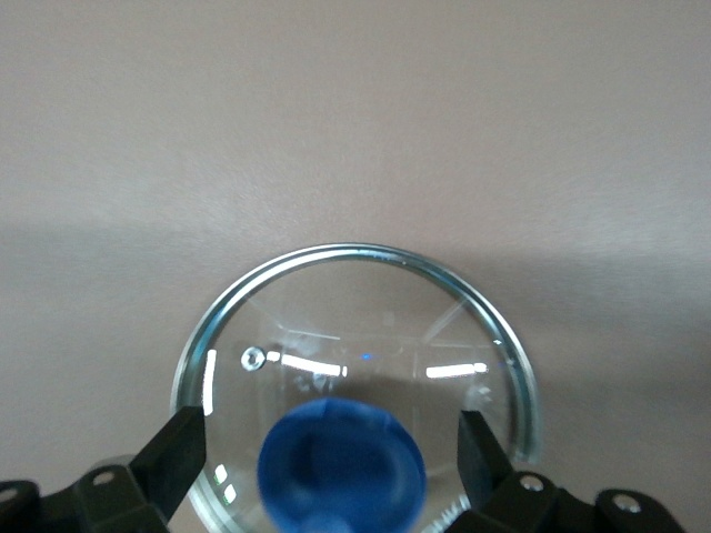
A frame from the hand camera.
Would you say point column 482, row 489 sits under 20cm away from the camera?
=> Yes
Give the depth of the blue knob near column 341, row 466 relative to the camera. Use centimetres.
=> 16.2cm
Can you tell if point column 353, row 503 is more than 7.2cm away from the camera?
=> Yes
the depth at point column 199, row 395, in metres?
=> 0.206m
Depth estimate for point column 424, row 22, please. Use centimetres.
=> 19.8cm
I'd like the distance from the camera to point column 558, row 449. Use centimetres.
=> 20.0cm
